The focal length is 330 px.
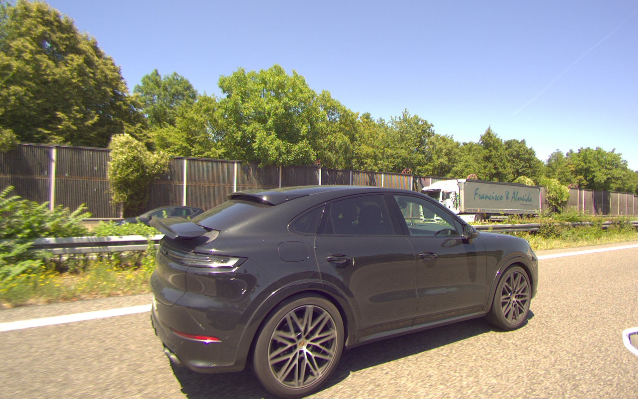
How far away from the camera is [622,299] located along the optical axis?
5.29m

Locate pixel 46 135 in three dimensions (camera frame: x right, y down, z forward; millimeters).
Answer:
(-18196, -4200, 21653)

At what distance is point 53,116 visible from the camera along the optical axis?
2336 centimetres

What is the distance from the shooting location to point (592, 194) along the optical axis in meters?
63.9

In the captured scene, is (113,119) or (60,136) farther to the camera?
(113,119)

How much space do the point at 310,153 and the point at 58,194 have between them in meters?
18.9

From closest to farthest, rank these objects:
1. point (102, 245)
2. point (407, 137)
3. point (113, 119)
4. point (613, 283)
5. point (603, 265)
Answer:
point (102, 245)
point (613, 283)
point (603, 265)
point (113, 119)
point (407, 137)

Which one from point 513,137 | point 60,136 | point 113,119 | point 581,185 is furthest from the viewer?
point 581,185

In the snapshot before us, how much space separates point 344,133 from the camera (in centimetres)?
3506

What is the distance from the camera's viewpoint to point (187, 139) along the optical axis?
29.2 meters

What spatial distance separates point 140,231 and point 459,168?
50.3m

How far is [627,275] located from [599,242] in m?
7.36

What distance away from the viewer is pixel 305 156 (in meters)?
29.7

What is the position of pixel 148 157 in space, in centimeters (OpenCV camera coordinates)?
(-1304, -325, 2468)

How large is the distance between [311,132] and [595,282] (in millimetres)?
27403

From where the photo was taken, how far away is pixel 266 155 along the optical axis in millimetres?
27419

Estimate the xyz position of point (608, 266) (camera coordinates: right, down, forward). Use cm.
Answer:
(701, 152, 799)

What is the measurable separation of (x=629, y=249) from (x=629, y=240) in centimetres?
365

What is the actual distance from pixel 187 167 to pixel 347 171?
1564cm

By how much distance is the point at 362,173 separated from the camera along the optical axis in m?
35.1

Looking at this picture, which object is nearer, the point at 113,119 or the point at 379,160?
the point at 113,119

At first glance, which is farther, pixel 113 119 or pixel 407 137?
pixel 407 137

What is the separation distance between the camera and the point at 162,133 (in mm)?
28531
